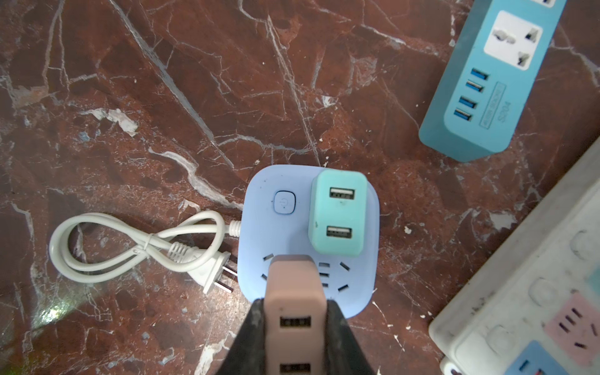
- Excluding the object nearer the left edge of the view, which one remains, the teal plug or the light blue socket block seen at (465, 139)?
Options: the light blue socket block | the teal plug
- the light blue socket block
- If the photo is flipped horizontally, on which side of the teal plug would the light blue socket block seen at (465, 139) appear: right or left?
Options: right | left
- left
